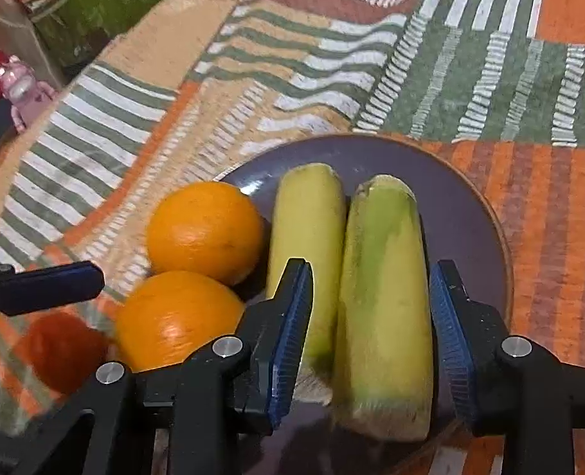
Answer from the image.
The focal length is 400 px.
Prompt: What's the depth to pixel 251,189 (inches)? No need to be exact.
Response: 9 inches

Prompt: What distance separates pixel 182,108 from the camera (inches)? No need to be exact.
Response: 13 inches

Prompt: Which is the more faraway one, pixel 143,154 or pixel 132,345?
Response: pixel 143,154

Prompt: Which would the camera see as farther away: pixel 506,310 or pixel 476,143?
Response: pixel 476,143

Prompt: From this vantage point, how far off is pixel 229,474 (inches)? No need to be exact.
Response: 2 inches

